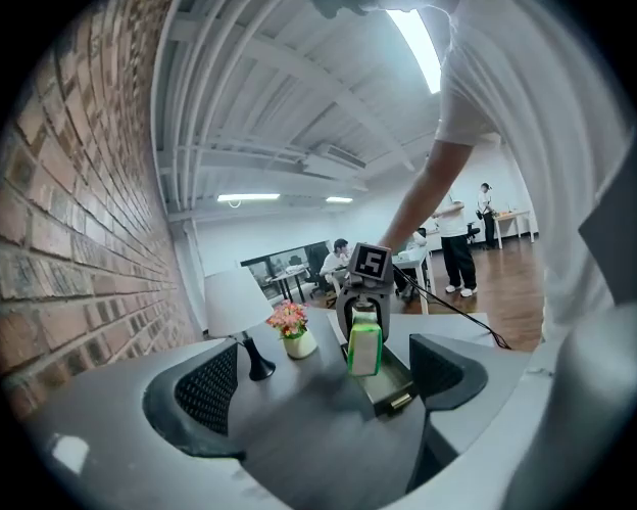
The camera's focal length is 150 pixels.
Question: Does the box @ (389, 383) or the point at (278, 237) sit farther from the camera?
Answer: The point at (278, 237), it's more distant.

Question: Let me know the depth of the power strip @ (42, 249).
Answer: I can't find the power strip in this picture.

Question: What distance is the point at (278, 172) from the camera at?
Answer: I'd say 2.51 meters.

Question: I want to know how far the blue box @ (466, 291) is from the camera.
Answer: I can't see the blue box here.

